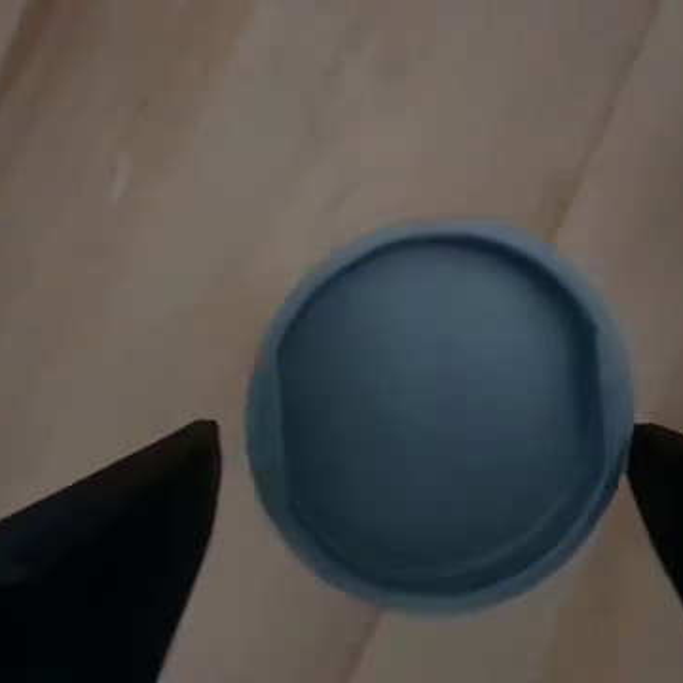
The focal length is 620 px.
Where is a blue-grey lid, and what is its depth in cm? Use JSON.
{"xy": [441, 416], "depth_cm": 10.5}
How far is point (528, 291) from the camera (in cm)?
10.4
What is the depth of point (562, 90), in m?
0.16
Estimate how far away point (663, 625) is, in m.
0.17
